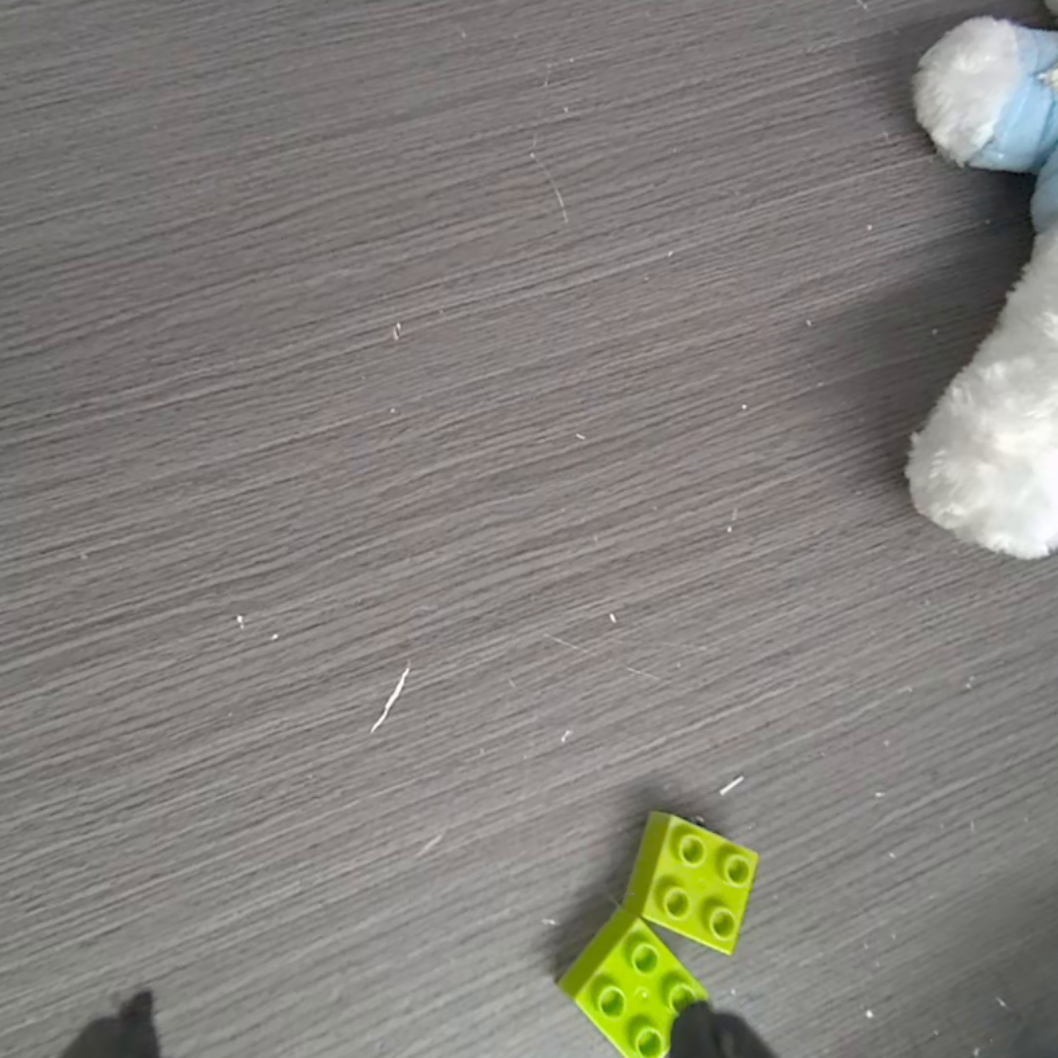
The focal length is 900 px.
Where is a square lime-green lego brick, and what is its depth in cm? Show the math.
Position in the image: (628, 980)
Opposite edges: (599, 1027), (673, 954)
Apparent size = sqrt((673 - 599)^2 + (1027 - 954)^2) = 104 px
Real size ≈ 3.1 cm
Distance = focal length * real size / apparent size = 900 * 3.1 / 104 = 26.8 cm
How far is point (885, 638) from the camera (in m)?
0.331
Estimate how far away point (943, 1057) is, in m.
0.306
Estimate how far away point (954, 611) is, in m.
0.336
